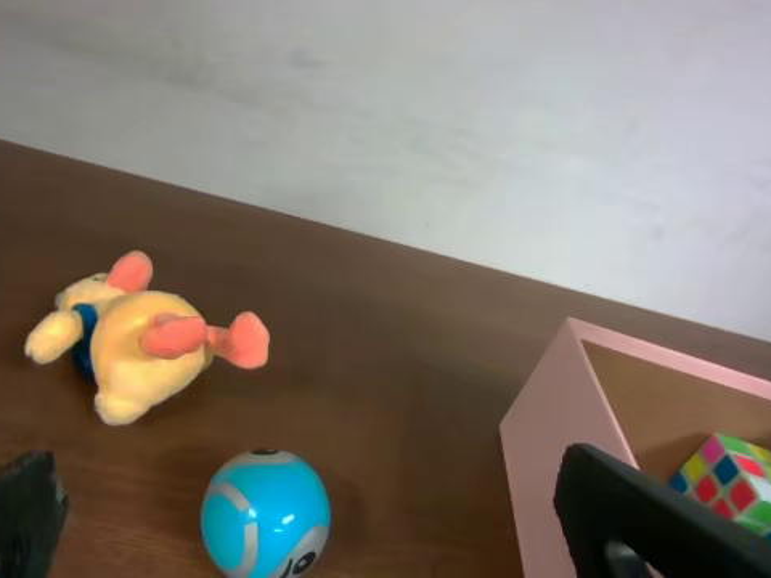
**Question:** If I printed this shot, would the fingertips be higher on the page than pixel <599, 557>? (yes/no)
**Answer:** Yes.

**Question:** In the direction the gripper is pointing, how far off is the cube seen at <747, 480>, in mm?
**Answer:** About 159 millimeters.

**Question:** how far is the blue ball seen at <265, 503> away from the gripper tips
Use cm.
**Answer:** About 13.4 centimeters.

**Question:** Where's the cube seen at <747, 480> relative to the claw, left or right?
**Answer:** Right.

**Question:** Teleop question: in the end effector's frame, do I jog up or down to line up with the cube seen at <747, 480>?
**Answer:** Down.

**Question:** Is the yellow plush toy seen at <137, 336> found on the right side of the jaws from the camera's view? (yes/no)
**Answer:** No.

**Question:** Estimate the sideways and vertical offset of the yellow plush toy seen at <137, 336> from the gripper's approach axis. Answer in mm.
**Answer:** 95 millimeters to the left, then 71 millimeters down.

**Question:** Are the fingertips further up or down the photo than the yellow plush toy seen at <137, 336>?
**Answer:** Down.

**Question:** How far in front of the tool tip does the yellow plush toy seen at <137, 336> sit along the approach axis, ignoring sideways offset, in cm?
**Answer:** About 16.6 centimeters.

